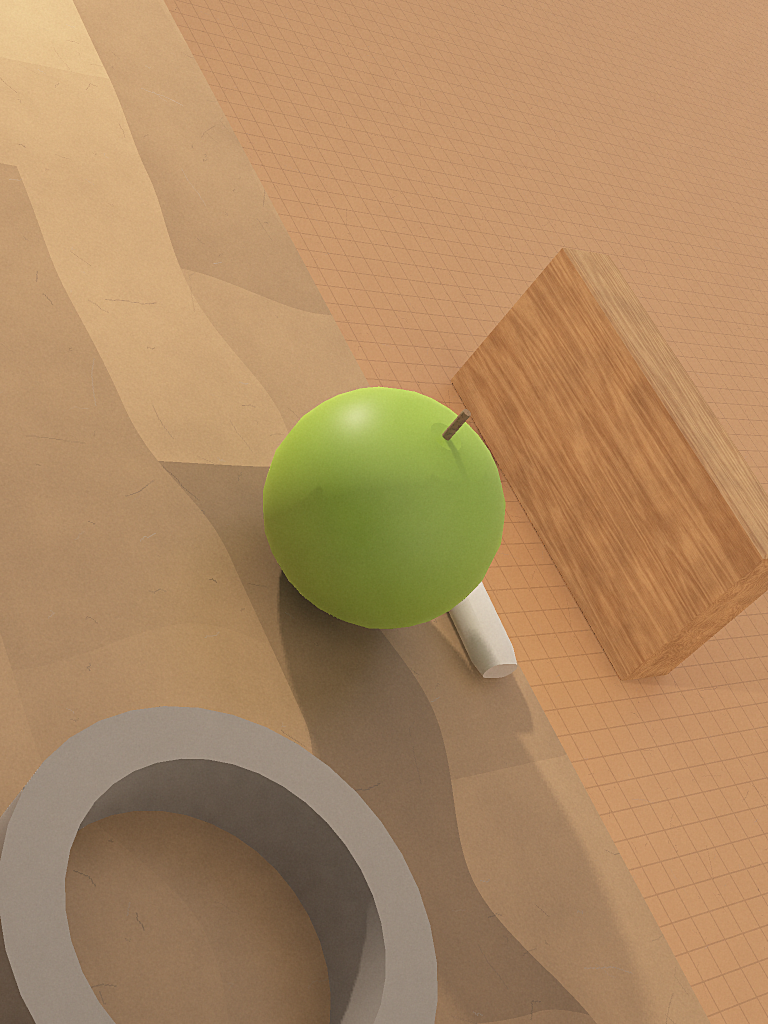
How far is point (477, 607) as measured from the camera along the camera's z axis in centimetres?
45.0

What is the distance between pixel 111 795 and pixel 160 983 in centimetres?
4.2

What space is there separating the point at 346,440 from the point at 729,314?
2622mm

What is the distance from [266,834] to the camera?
1.165 feet

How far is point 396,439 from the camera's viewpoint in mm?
391

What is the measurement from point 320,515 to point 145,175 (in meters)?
0.18

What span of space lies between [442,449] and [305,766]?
0.10 m

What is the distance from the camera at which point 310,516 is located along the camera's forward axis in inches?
15.38

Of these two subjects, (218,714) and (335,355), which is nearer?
(218,714)

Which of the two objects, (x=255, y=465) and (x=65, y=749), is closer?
(x=65, y=749)

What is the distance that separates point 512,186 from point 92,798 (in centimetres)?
251.4

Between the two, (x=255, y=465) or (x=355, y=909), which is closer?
(x=355, y=909)

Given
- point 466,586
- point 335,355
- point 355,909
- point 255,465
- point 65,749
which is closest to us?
point 65,749

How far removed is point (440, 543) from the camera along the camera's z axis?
0.39m

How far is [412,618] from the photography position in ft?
1.33

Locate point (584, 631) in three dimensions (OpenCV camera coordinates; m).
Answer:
(0.267, 0.159, 1.983)

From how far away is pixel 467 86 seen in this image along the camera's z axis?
289.4cm

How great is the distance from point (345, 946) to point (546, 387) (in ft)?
5.70

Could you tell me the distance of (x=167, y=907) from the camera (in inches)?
13.22

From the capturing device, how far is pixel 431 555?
39.0 cm

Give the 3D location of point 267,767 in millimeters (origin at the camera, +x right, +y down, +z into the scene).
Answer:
(-27, 59, 345)

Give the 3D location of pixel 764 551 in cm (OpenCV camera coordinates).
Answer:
(45.9, 4.8, 179.5)

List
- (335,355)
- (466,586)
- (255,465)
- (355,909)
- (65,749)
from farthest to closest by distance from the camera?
1. (335,355)
2. (255,465)
3. (466,586)
4. (355,909)
5. (65,749)
